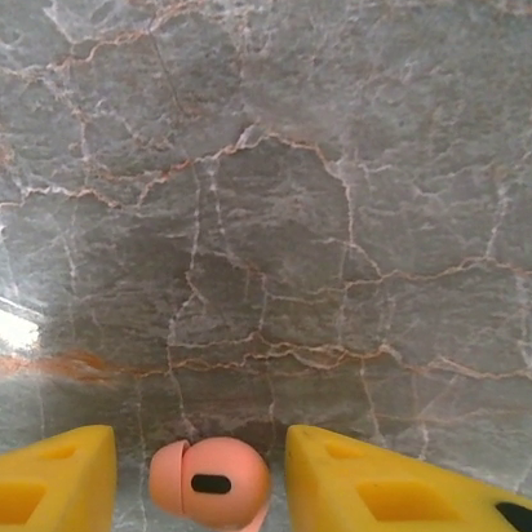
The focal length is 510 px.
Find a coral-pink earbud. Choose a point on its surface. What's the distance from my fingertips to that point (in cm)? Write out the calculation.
Where the fingertips would meet: at (200, 447), depth ≈ 9.3 cm
Coral-pink earbud: at (212, 482), depth ≈ 8.6 cm
Forward = object depth − fingertip depth = 8.6 − 9.3 = -0.7 cm
Right of the fingertips ≈ 0.2 cm
Down from the fingertips ≈ 0.3 cm
Straight-line distance = √(forward² + right² + down²) = √((-0.7)² + 0.2² + 0.3²) = 0.8 cm
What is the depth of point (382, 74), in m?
0.076
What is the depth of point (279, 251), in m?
0.084
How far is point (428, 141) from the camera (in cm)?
7.8
